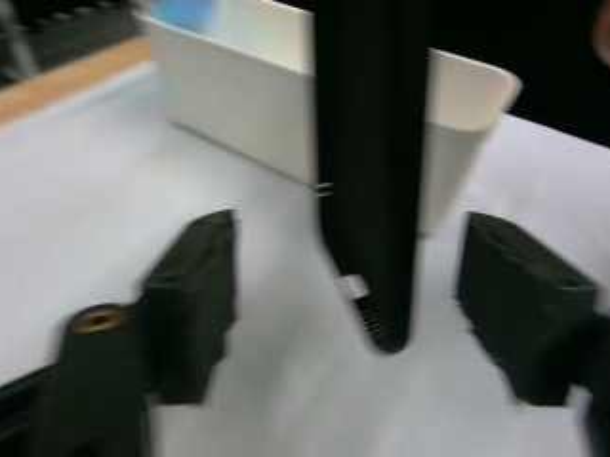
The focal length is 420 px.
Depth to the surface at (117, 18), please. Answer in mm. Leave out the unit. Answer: 2163
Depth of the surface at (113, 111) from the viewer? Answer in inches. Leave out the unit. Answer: 15.5
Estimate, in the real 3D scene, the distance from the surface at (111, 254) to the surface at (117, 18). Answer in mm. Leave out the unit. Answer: 2355
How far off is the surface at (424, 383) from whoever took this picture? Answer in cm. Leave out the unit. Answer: 22.4
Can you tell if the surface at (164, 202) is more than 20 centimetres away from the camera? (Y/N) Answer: Y.
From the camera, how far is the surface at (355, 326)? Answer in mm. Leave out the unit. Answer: 246
